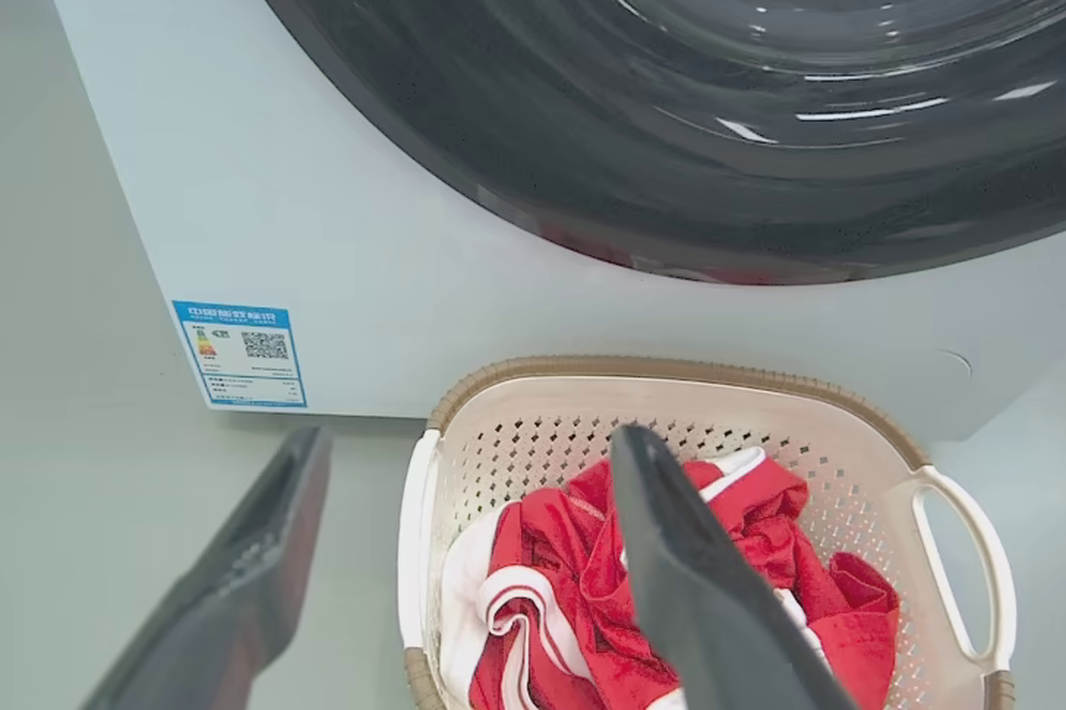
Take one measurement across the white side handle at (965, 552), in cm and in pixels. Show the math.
Real size ~ 11.3 cm
Edges: (936, 468), (1006, 669)
Size in the image = sqrt((1006 - 936)**2 + (669 - 468)**2) = 213 px
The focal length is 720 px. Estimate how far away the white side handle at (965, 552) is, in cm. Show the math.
Depth = focal length * real size / size in the image = 720 * 11.3 / 213 = 38.2 cm
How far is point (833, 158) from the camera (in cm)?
31.9
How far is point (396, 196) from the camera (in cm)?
36.1
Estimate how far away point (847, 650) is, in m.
0.40
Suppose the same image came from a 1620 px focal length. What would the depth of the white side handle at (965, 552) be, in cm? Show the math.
Depth = focal length * real size / size in the image = 1620 * 11.3 / 213 = 85.9 cm
